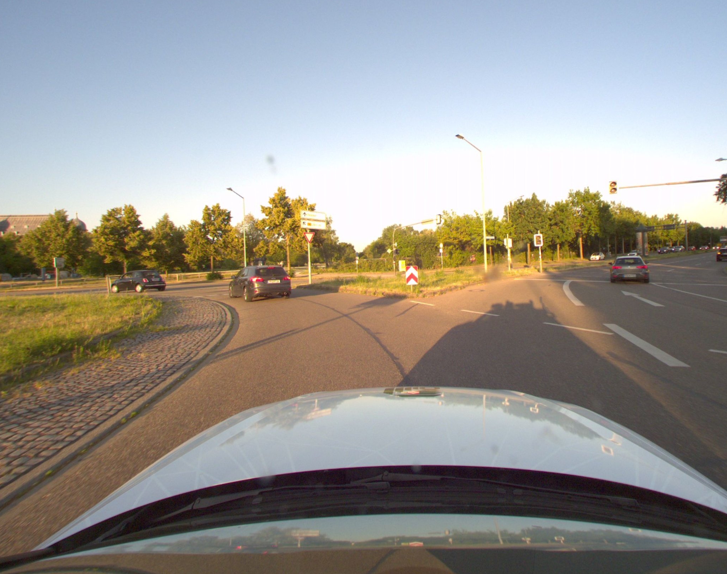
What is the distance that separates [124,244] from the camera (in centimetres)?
4379

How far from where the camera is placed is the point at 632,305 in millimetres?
9125

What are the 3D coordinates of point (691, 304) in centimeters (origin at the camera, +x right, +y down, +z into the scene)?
(951, 54, 890)

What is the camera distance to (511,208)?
166 feet

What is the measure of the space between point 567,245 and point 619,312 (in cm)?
7234

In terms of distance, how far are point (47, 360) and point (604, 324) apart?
9.67 meters

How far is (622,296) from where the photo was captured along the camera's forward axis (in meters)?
11.1

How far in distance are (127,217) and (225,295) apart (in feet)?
110

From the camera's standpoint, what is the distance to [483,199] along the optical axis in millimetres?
24809

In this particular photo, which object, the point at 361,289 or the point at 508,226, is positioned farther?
the point at 508,226

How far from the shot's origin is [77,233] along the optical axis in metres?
52.0

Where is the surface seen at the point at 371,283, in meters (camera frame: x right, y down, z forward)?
(0.57, -0.23, 19.50)

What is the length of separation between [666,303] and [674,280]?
10.3m

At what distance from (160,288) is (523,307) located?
24354 millimetres

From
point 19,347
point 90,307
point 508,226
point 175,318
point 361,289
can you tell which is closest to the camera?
point 19,347

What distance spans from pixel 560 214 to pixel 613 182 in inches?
1597

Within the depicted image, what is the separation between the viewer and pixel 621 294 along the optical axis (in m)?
11.7

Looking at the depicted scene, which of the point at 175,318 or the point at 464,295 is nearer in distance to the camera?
the point at 175,318

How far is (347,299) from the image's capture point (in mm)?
14208

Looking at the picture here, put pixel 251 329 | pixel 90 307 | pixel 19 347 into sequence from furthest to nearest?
pixel 90 307
pixel 251 329
pixel 19 347

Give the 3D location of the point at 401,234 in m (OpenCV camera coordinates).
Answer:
(5.83, -7.61, 49.35)

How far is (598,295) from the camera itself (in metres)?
11.5

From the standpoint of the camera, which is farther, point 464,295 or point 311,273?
point 311,273
